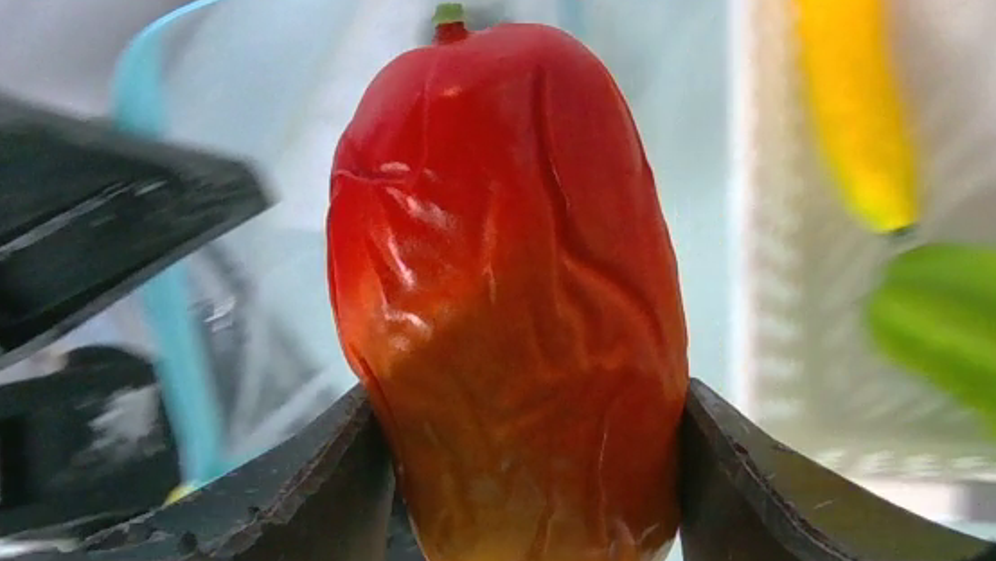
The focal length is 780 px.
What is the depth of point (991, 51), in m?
0.301
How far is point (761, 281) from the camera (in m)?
0.267
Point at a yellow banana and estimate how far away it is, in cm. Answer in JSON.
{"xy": [858, 114], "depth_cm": 28.5}
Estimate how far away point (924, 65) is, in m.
0.312
